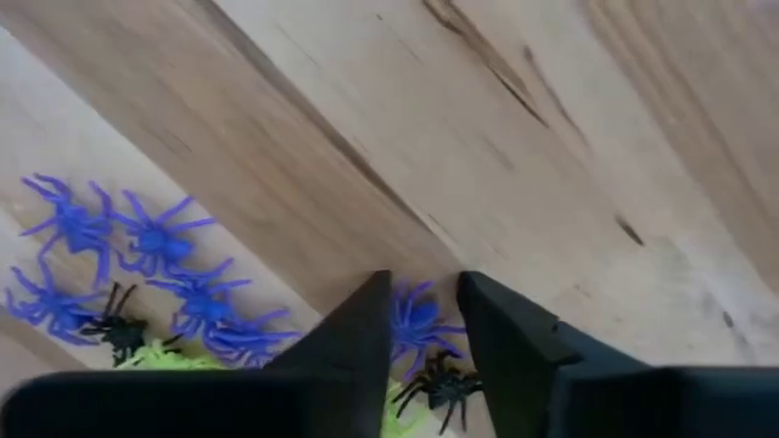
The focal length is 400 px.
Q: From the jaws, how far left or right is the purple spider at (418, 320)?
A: Left: 5 mm
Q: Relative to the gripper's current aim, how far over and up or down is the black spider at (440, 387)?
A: Right: 2 mm, down: 33 mm
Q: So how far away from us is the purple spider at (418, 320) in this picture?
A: ~110 mm
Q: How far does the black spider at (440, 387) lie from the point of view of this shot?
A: ~118 mm
